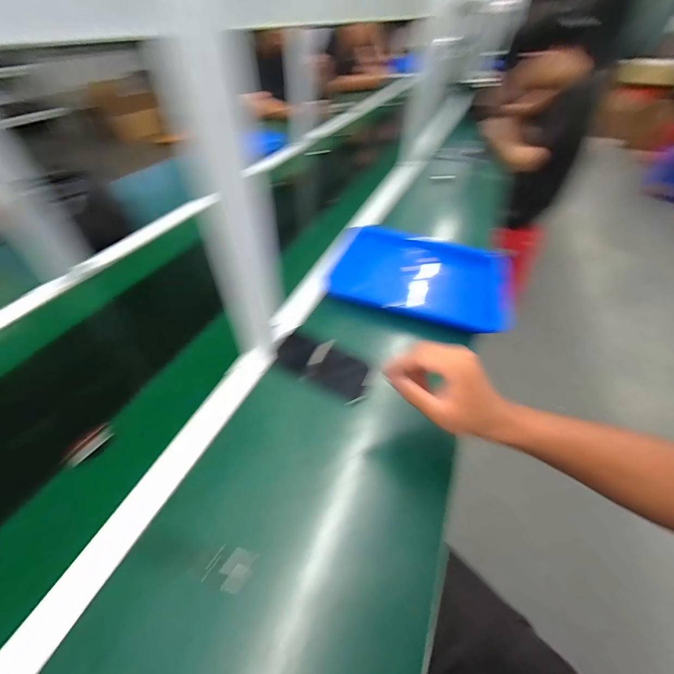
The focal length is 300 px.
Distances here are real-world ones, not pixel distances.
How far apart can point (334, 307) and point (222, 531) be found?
374mm

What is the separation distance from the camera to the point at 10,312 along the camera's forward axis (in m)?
0.513

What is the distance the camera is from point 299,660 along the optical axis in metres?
0.365

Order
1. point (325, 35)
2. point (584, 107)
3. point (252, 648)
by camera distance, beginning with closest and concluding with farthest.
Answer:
point (252, 648) → point (584, 107) → point (325, 35)

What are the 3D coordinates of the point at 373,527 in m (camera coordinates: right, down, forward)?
(0.054, 0.281, 0.450)

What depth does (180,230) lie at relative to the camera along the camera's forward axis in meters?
0.711

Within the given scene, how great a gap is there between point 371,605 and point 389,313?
440 mm

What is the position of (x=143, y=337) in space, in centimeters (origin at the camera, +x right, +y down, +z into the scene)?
(-47.3, 0.2, 74.4)

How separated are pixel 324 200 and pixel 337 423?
102.7 cm

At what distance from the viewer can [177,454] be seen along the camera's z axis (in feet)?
1.266

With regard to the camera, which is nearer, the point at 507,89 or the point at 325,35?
the point at 507,89

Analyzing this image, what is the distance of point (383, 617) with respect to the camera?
15.69 inches

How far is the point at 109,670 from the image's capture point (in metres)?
0.271

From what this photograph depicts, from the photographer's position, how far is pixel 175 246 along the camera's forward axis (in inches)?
28.18

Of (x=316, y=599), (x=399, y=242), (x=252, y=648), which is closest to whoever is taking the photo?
(x=252, y=648)

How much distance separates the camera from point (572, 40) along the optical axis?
110.1cm

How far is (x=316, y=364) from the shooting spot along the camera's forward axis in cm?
49.1

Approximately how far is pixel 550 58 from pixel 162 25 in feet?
3.829

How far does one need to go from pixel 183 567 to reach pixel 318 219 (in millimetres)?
1209

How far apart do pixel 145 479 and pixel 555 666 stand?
57.3 cm

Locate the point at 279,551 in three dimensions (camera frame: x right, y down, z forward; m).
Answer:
(-0.080, 0.298, 0.424)

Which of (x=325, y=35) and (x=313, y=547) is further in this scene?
(x=325, y=35)

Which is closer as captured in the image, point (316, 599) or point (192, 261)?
point (316, 599)
